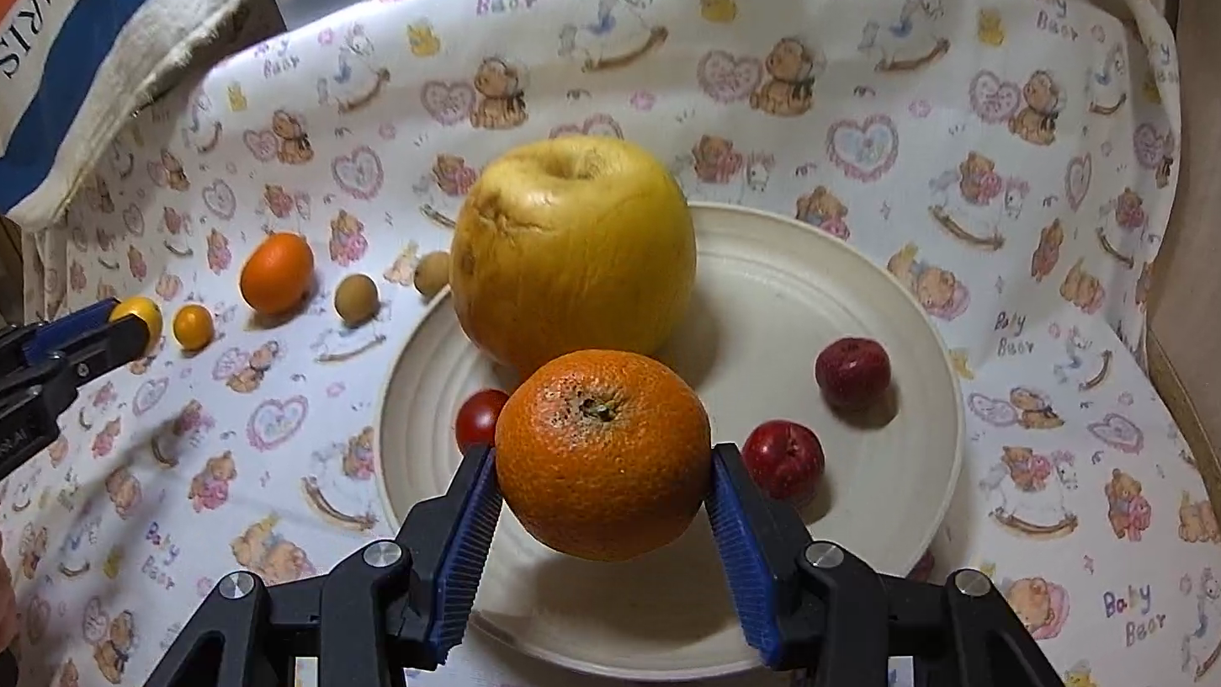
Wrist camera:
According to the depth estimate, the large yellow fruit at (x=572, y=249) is 14.6 centimeters from the camera.
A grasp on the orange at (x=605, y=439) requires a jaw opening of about 4.6 centimeters.
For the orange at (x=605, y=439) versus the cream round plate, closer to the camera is the orange.
